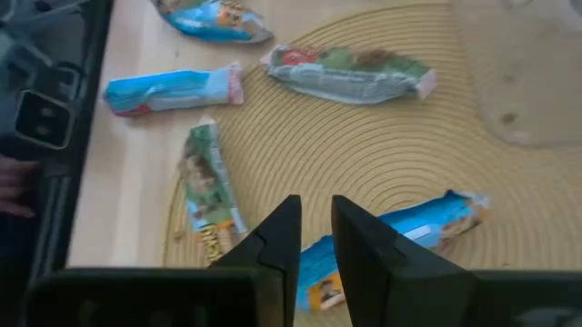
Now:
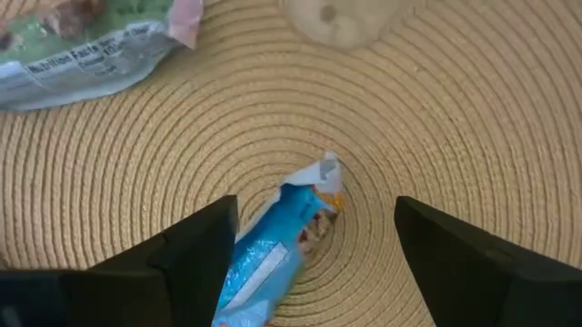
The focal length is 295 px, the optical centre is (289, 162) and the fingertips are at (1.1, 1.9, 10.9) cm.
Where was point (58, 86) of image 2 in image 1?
[325, 86]
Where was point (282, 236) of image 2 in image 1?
[430, 221]
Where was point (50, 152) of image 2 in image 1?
[290, 117]
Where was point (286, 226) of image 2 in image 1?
[436, 217]
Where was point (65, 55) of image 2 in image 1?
[346, 73]
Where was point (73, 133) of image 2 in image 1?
[310, 113]
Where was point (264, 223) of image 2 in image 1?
[419, 208]
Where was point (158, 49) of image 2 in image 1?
[394, 92]
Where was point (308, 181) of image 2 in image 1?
[468, 195]
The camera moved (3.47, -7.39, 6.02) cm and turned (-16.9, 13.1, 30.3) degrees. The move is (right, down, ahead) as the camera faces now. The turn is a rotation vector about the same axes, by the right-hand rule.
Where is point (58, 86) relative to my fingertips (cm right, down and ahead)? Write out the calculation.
Match in image 1: (325, 86)
Lens distortion: small
Without the rotation = (325, 86) rotated by (16.9, -13.1, -30.3) degrees = (185, -6)
Disparity in x = 185 - 58 = 127 px
Pixels from centre = 185 - 289 = -104 px
Depth = (focal length × move right - pixels from centre × move ahead) / disparity = (295 × 3.47 - (-104) × 6.02) / 127 = (1023.65 - (-626.08)) / 127 = 1649.73 / 127 = 13.0 cm
Right of the camera = (x - centre x) × depth / focal length = (58 - 289) × 13.0 / 295 = -10.2 cm
Down from the camera = (y - centre y) × depth / focal length = (86 - 162) × 13.0 / 295 = -3.3 cm
Offset = (right, down, depth) - fingertips = (-10.2, -3.3, 13.0) - (1.1, 1.9, 10.9) = (-11.3, -5.2, 2.1) cm
Between the fingers? no
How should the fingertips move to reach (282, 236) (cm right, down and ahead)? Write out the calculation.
Match in image 1: (430, 221)
Lens distortion: small
Without the rotation = (430, 221) rotated by (16.9, -13.1, -30.3) degrees = (346, 78)
Disparity in y = 78 - 236 = -158 px
Pixels from centre = 78 - 162 = -84 px
Depth = (focal length × move down - pixels from centre × move ahead) / disparity = (295 × (-7.39) - (-84) × 6.02) / (-158) = (-2180.05 - (-505.68)) / (-158) = -1674.37 / (-158) = 10.6 cm
Right of the camera = (x - centre x) × depth / focal length = (282 - 289) × 10.6 / 295 = -0.3 cm
Down from the camera = (y - centre y) × depth / focal length = (236 - 162) × 10.6 / 295 = 2.7 cm
Offset = (right, down, depth) - fingertips = (-0.3, 2.7, 10.6) - (1.1, 1.9, 10.9) = (-1.4, 0.8, -0.3) cm
Between the fingers? yes
